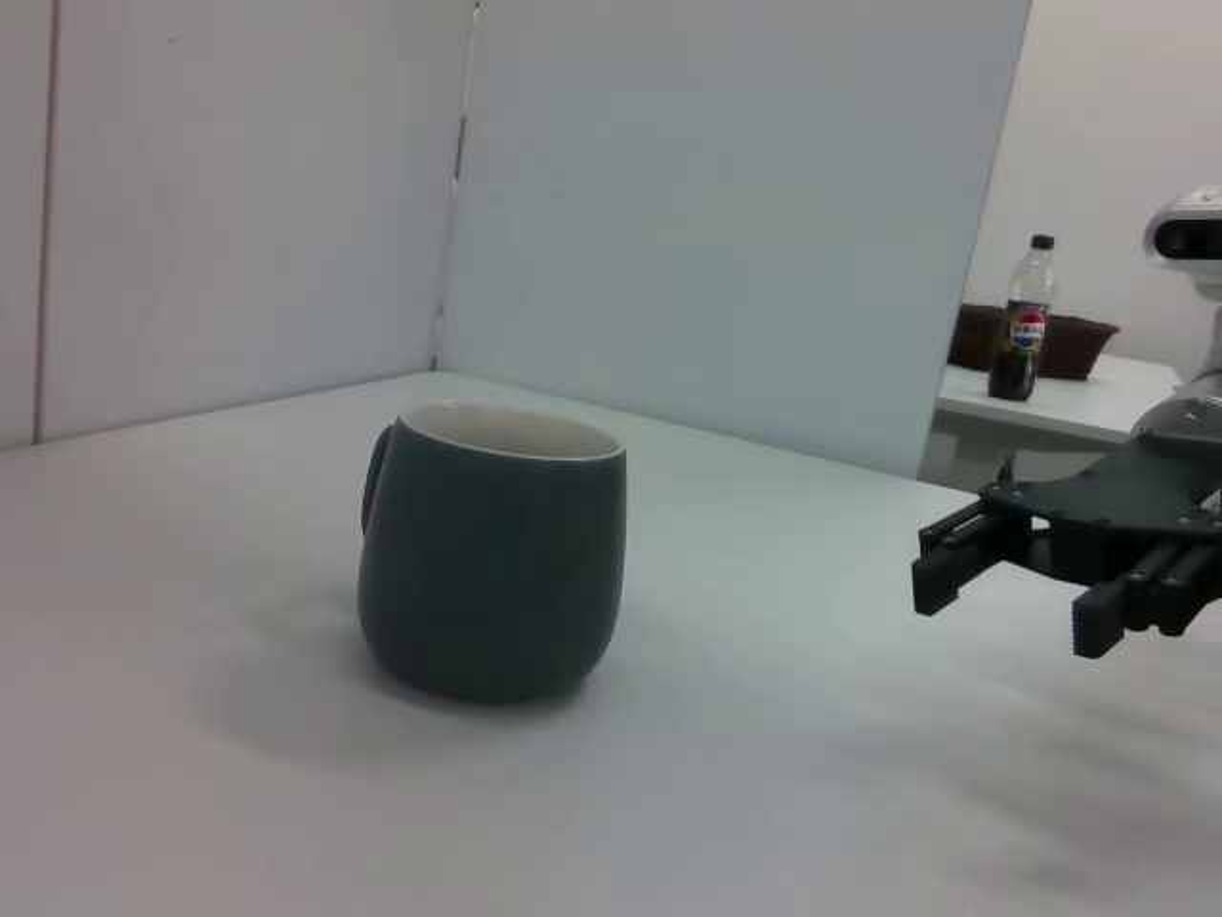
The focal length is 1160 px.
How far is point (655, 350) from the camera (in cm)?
90.2
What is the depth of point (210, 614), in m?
0.430
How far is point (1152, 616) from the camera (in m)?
0.351
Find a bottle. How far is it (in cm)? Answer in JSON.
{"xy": [1028, 321], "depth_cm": 167.1}
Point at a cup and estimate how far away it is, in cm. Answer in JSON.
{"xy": [491, 554], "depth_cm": 37.7}
